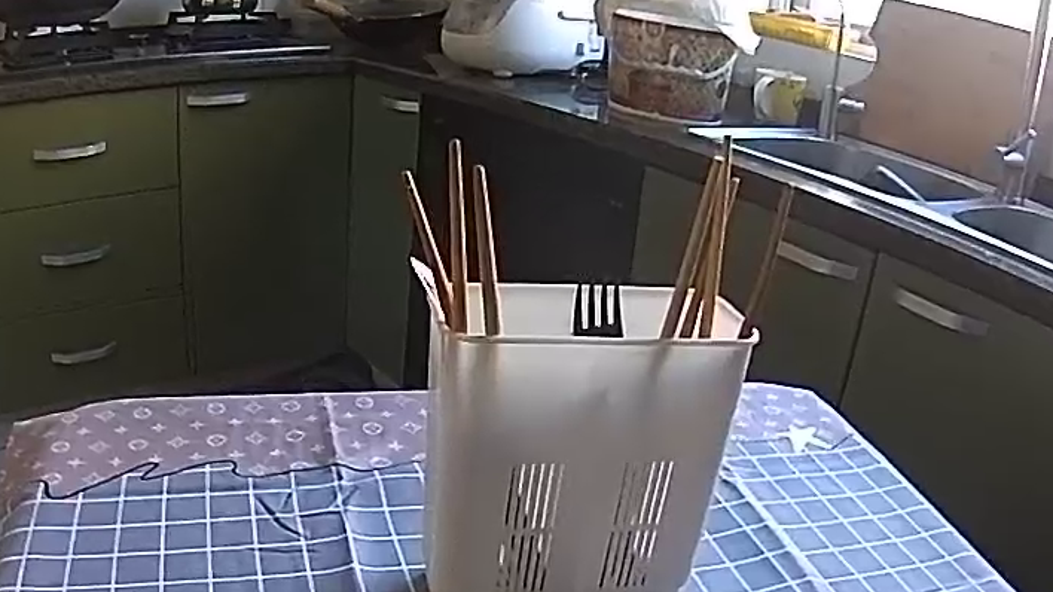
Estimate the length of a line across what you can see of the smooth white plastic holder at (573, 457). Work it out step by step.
Real size ≈ 13.9 cm
Edges: (429, 443), (728, 431)
Size in the image = √((728 − 429)² + (443 − 431)²) = 299 px
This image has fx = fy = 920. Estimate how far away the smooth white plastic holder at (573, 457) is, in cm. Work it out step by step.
Distance from the camera = focal length × real size / size in the image = 920 × 13.9 / 299 = 42.8 cm
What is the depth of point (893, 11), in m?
1.368
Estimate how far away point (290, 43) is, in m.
1.943
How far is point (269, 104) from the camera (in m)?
1.847
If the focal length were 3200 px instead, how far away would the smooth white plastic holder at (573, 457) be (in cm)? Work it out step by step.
Distance from the camera = focal length × real size / size in the image = 3200 × 13.9 / 299 = 148.8 cm
